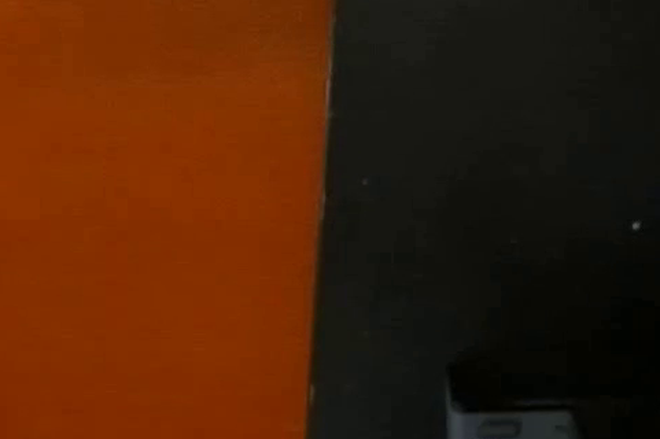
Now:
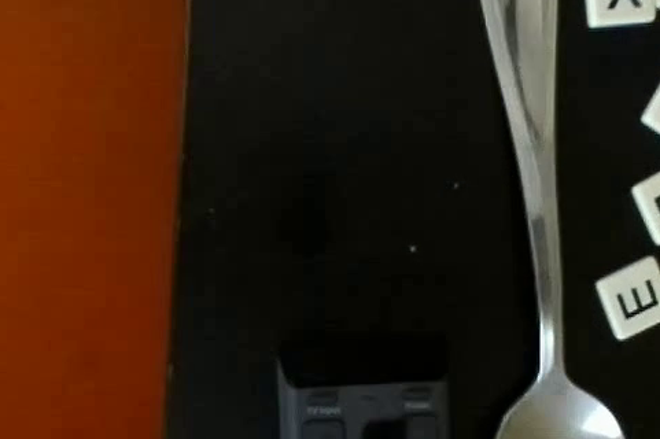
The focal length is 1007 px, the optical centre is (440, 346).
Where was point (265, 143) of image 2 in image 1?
[433, 90]
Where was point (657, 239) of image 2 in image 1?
out of view
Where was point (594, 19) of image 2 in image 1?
out of view
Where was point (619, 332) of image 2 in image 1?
out of view
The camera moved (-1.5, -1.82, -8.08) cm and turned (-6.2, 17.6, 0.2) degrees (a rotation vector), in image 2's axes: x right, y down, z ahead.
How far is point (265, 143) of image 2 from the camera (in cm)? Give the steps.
Same point in image 1: (433, 90)
Lens distortion: small
Corrected for the turn = (433, 90) rotated by (6.2, -17.6, -0.2) degrees = (105, -47)
Disparity in y = -47 − 143 = -190 px
Pixels from centre = -47 − 346 = -393 px
Depth = (focal length × move down − pixels from centre × move ahead) ÷ disparity = (1007 × (-1.82) − (-393) × (-8.08)) ÷ (-190) = (-1832.74 − 3175.44) ÷ (-190) = -5008.18 ÷ (-190) = 26.4 cm
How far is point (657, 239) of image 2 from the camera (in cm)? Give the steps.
Same point in image 1: out of view, so can't triangulate
Depth ≈ 28.7 cm
